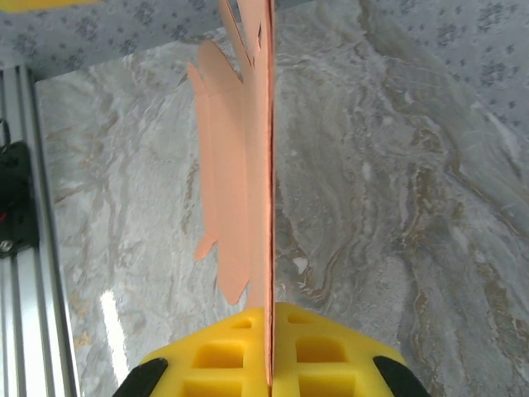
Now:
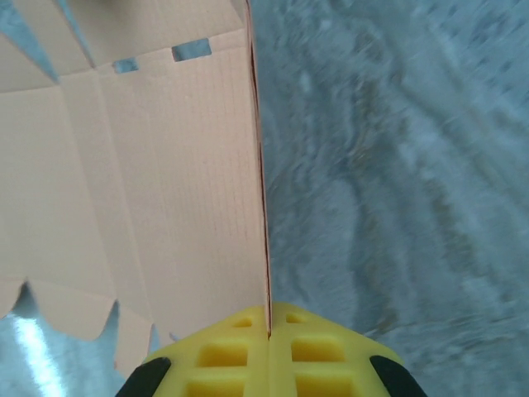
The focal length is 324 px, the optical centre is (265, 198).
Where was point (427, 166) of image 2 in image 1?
[481, 250]
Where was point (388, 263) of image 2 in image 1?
[436, 338]
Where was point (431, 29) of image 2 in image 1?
[489, 121]
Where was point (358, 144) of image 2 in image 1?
[412, 226]
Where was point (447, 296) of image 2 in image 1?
[500, 381]
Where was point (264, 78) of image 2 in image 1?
[331, 167]
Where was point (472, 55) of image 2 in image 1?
out of view
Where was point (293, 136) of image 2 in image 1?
[353, 216]
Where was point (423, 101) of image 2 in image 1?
[479, 188]
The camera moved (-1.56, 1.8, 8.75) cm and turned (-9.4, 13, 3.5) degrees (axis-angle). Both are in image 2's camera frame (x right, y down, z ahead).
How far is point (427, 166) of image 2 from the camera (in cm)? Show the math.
Same point in image 1: (481, 250)
Lens distortion: small
With the camera's turn undone = (481, 250) rotated by (9.4, -13, -3.5) degrees = (387, 184)
Disparity in x = 387 - 427 = -40 px
Pixels from centre = 387 - 265 = 122 px
Depth = (focal length × move right - pixels from centre × move ahead) / disparity = (324 × (-1.56) - 122 × 8.75) / (-40) = (-505.44 - 1067.5) / (-40) = -1572.94 / (-40) = 39.3 cm
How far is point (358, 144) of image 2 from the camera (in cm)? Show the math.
Same point in image 1: (412, 226)
Lens distortion: small
With the camera's turn undone = (412, 226) rotated by (9.4, -13, -3.5) degrees = (330, 166)
Disparity in x = 330 - 358 = -28 px
Pixels from centre = 330 - 265 = 65 px
Depth = (focal length × move right - pixels from centre × move ahead) / disparity = (324 × (-1.56) - 65 × 8.75) / (-28) = (-505.44 - 568.75) / (-28) = -1074.19 / (-28) = 38.4 cm
